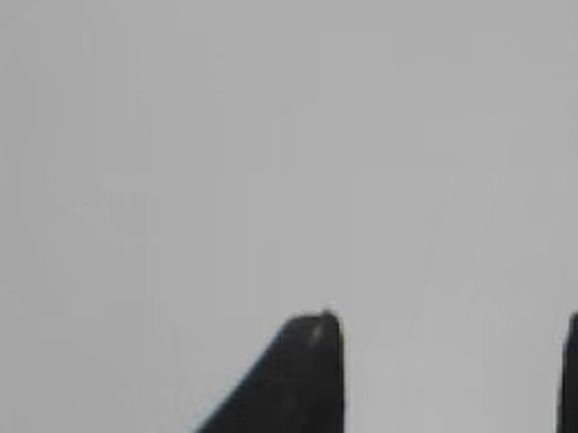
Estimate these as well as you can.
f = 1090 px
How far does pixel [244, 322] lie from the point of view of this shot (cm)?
38.0cm

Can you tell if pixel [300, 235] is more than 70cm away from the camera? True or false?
false

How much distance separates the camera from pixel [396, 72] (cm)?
43.4cm

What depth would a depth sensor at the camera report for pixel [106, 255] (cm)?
40.1cm

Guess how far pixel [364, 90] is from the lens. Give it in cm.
43.1cm

